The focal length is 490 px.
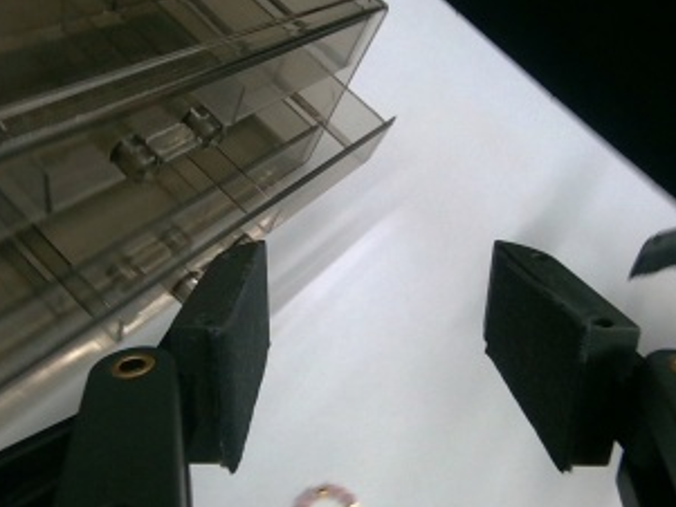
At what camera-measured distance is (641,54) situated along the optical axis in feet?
2.080

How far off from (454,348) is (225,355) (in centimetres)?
21.1

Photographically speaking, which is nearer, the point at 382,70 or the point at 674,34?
the point at 382,70

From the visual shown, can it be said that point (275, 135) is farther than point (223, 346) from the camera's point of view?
Yes

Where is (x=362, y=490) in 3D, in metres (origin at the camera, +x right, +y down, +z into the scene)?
(0.010, 0.100, 0.206)

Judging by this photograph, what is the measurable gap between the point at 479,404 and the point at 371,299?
77 millimetres

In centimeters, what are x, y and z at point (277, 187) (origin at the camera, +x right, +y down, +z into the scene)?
(-3.3, -3.6, 26.8)

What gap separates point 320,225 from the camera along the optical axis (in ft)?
0.881

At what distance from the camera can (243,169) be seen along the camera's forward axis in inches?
8.95

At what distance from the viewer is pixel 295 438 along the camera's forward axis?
0.205 m

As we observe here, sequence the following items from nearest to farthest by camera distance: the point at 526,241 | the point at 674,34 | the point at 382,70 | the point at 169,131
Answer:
the point at 169,131
the point at 526,241
the point at 382,70
the point at 674,34

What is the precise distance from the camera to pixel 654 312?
0.353 metres

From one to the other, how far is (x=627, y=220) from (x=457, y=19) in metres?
0.242

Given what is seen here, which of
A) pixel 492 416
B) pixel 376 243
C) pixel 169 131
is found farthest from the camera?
pixel 376 243

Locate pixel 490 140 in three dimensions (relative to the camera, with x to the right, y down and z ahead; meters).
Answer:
(0.119, -0.089, 0.379)

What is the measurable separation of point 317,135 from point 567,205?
0.223 meters

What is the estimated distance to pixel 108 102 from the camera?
0.392ft

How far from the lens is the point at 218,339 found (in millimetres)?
70

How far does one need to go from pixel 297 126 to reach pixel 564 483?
22.4 centimetres

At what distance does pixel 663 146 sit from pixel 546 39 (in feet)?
0.732

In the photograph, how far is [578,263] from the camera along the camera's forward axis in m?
0.345

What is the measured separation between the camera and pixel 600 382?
70 mm
